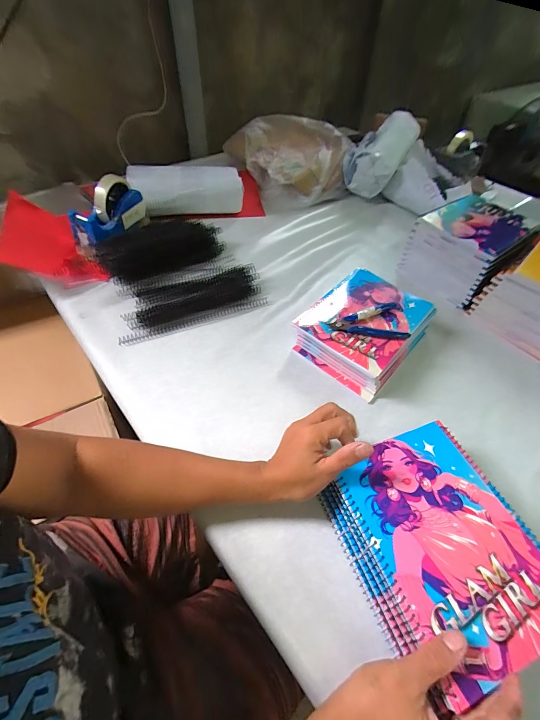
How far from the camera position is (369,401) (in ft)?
1.49

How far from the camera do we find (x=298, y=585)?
30.9 cm

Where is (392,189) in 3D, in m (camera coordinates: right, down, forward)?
(0.323, -0.447, 0.822)

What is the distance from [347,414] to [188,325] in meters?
0.31

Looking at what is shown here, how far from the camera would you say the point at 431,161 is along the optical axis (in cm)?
88.5

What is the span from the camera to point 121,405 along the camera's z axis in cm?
43.2

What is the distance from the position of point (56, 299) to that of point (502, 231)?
0.81 metres

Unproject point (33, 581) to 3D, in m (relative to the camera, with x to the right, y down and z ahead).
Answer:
(-0.166, 0.155, 0.218)

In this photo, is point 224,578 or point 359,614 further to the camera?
point 224,578

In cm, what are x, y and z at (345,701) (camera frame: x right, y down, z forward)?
(5.6, 25.6, 23.1)

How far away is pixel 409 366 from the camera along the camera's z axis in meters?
0.50

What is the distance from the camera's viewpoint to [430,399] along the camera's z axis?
1.535ft

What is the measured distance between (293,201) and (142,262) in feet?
1.36

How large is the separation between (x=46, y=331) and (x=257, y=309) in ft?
1.46

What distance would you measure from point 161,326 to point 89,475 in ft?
0.90

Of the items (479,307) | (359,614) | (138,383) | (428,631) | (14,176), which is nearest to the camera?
(428,631)

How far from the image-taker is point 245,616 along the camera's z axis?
40.5cm

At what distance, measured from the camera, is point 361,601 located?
302mm

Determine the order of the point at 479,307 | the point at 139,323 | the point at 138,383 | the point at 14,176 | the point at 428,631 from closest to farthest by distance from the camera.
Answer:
1. the point at 428,631
2. the point at 138,383
3. the point at 139,323
4. the point at 479,307
5. the point at 14,176

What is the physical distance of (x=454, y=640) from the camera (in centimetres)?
23.4

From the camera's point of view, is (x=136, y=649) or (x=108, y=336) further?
(x=108, y=336)

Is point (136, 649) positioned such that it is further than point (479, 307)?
No

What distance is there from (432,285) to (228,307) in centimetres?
40.1
